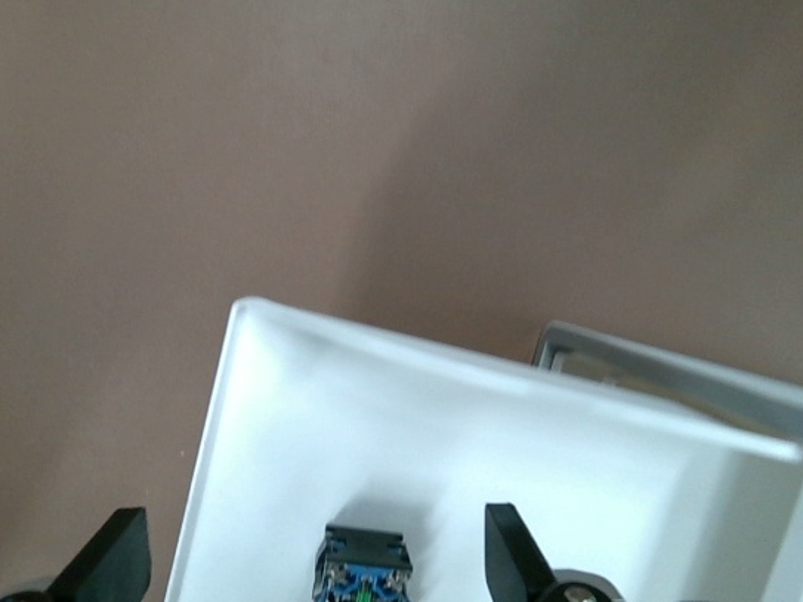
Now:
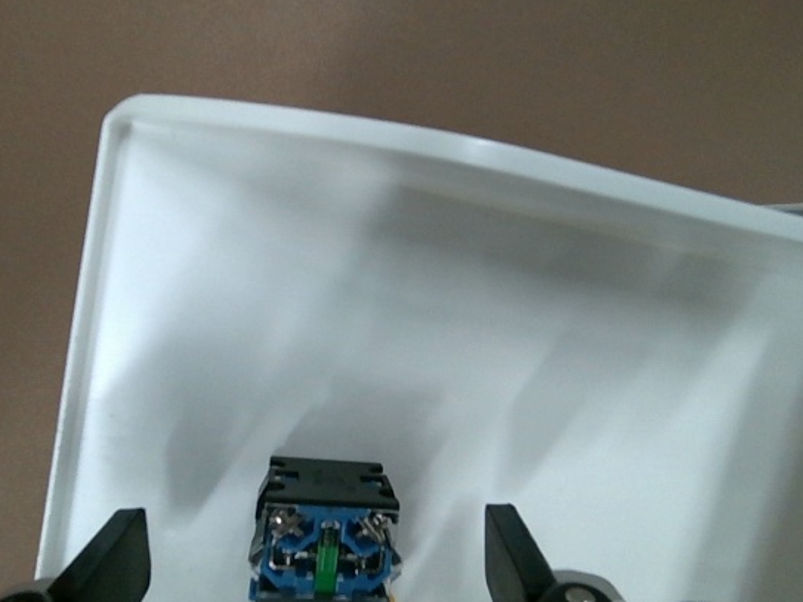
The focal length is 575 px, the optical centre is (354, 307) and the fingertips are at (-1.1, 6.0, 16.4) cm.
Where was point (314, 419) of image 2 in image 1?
[356, 503]
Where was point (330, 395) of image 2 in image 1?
[368, 488]
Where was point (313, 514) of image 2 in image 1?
[355, 571]
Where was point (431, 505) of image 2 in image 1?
[434, 567]
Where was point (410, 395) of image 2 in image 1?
[424, 490]
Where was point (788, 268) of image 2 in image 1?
[693, 424]
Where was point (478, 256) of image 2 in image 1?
[472, 404]
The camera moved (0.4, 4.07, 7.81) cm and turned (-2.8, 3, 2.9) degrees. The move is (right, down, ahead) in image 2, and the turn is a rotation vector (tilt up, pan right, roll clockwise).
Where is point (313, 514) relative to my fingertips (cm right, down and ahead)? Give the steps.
Same point in image 1: (355, 571)
Lens distortion: small
Corrected for the turn = (355, 571) rotated by (2.8, -3, -2.9) degrees = (338, 538)
Disparity in x = 338 - 313 = 25 px
Pixels from centre = 338 - 354 = -16 px
Depth = (focal length * move right - pixels from centre * move ahead) / disparity = (575 * 0.4 - (-16) * 7.81) / 25 = (230 - (-124.96)) / 25 = 354.96 / 25 = 14.2 cm
Right of the camera = (x - centre x) * depth / focal length = (313 - 354) * 14.2 / 575 = -1.0 cm
Down from the camera = (y - centre y) * depth / focal length = (514 - 307) * 14.2 / 575 = 5.1 cm
Offset = (right, down, depth) - fingertips = (-1.0, 5.1, 14.2) - (-1.1, 6.0, 16.4) = (0.1, -0.9, -2.2) cm
Would closing now pinch that exact spot? maybe
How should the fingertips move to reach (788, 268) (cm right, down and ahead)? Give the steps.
Same point in image 1: (693, 424)
Lens distortion: small
Corrected for the turn = (693, 424) rotated by (2.8, -3, -2.9) degrees = (656, 376)
Disparity in x = 656 - 788 = -132 px
Pixels from centre = 656 - 354 = 302 px
Depth = (focal length * move right - pixels from centre * move ahead) / disparity = (575 * 0.4 - 302 * 7.81) / (-132) = (230 - 2358.62) / (-132) = -2128.62 / (-132) = 16.1 cm
Right of the camera ≈ 12.4 cm
Down from the camera ≈ -1.1 cm
Offset = (right, down, depth) - fingertips = (12.4, -1.1, 16.1) - (-1.1, 6.0, 16.4) = (13.5, -7.1, -0.3) cm
Would closing now pinch that exact spot? no
